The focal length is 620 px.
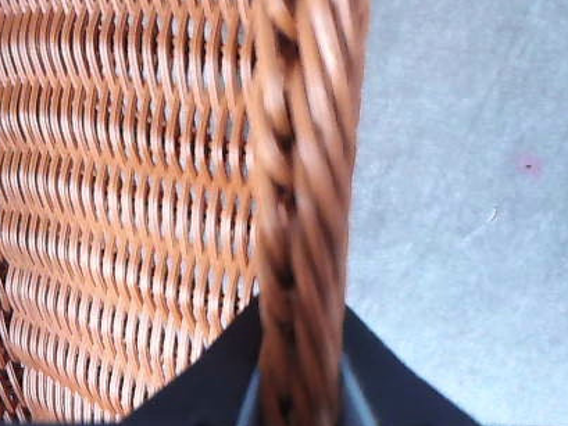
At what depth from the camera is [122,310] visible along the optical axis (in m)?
0.209

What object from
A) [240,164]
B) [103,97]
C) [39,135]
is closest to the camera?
[240,164]

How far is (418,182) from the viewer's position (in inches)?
11.89

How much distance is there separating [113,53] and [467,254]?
0.614 ft

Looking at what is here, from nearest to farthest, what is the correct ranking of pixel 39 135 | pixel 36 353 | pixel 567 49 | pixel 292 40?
pixel 292 40 → pixel 39 135 → pixel 36 353 → pixel 567 49

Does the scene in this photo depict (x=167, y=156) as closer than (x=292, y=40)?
No

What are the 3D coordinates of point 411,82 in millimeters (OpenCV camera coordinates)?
(61, -63, 297)

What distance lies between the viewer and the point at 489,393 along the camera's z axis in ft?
0.993

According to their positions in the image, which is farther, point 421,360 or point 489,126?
point 421,360

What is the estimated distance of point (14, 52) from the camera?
22.7 centimetres

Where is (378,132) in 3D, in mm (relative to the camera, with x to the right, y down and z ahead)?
(47, -40, 306)

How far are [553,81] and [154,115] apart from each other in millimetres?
183

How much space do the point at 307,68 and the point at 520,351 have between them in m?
0.249

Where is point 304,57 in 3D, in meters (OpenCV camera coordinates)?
(0.003, -0.022, 0.088)

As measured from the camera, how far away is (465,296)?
0.301m

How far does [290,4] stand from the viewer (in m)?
0.089

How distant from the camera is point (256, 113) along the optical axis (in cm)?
9.4

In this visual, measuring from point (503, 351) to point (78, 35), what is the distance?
0.757 ft

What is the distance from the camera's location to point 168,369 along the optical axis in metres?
0.198

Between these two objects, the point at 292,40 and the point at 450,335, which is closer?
the point at 292,40

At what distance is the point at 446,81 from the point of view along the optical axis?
291mm

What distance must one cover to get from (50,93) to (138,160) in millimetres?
48

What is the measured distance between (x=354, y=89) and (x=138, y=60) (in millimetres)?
119
